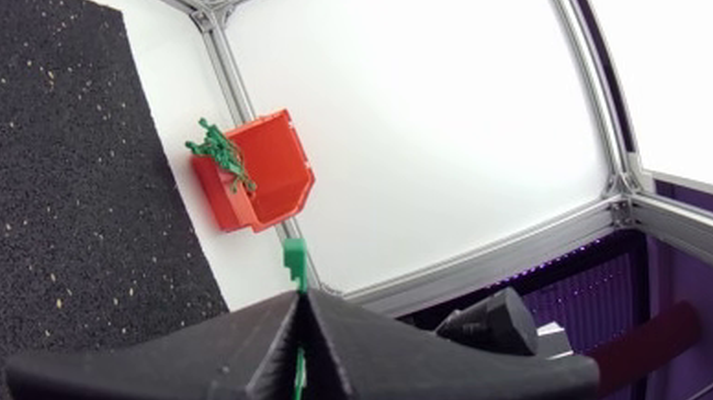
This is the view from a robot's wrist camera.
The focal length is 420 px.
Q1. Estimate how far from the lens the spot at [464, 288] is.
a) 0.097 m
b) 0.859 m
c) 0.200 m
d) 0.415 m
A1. b) 0.859 m

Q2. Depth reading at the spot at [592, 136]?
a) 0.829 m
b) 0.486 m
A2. a) 0.829 m

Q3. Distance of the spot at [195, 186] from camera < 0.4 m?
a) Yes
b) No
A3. b) No

